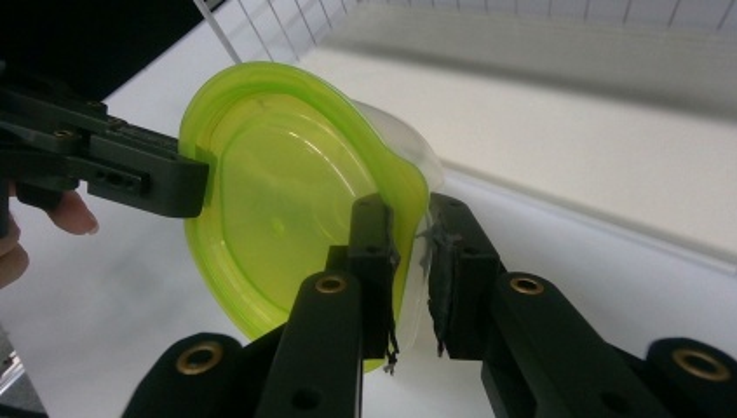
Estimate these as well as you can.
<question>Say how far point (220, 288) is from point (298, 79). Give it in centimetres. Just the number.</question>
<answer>10.0</answer>
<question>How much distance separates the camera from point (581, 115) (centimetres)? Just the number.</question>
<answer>23.0</answer>
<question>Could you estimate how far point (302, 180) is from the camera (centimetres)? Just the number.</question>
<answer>12.9</answer>
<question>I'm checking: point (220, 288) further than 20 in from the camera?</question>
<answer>nope</answer>
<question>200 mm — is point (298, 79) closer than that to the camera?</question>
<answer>yep</answer>
